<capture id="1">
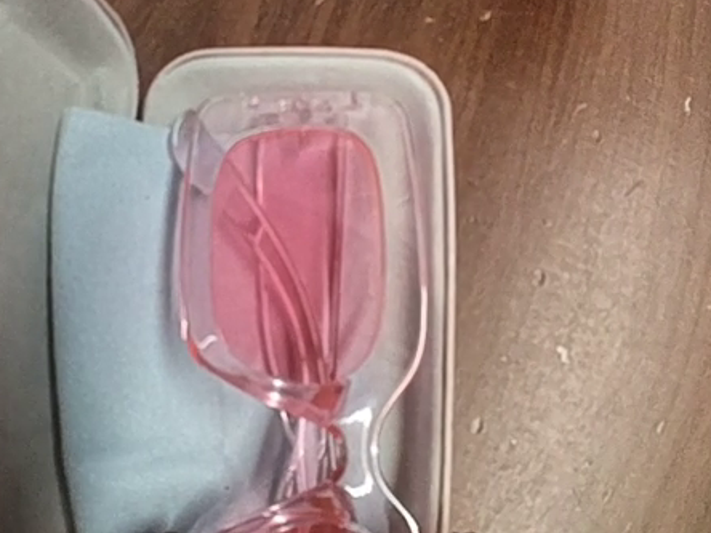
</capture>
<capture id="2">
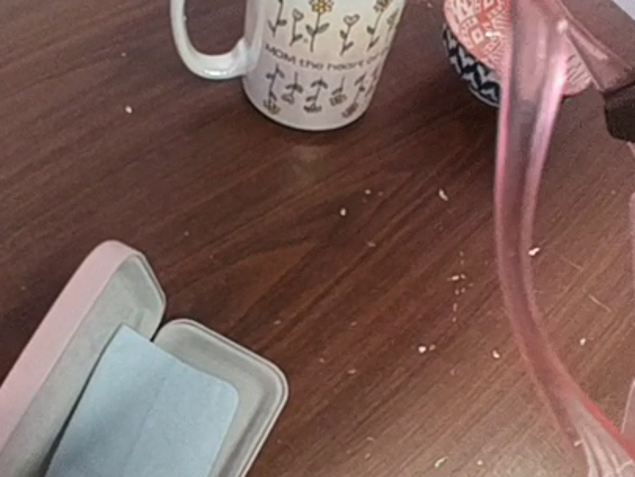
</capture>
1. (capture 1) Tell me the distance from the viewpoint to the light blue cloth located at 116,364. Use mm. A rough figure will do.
95mm
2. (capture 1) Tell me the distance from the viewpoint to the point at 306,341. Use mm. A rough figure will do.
111mm
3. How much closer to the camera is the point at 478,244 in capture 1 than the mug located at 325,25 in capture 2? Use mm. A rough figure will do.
120mm
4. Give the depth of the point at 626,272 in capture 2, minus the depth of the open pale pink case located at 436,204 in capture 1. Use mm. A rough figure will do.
198mm
